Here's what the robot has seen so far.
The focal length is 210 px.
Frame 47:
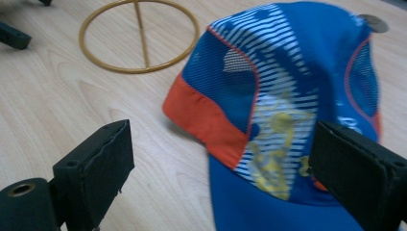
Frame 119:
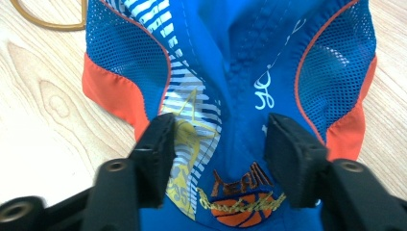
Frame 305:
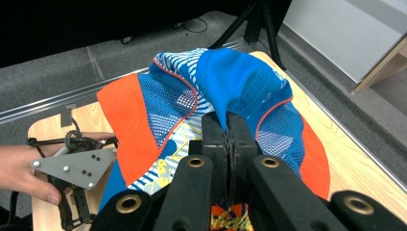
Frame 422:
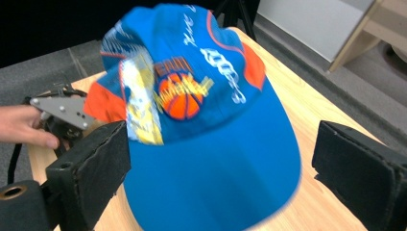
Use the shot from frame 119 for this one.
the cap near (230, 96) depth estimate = 7.8 centimetres
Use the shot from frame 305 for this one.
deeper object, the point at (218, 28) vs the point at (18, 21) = the point at (218, 28)
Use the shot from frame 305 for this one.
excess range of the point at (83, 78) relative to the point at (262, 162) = 125.7 centimetres
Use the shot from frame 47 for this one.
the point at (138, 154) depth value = 19.1 centimetres
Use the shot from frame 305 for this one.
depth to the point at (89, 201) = 33.8 centimetres
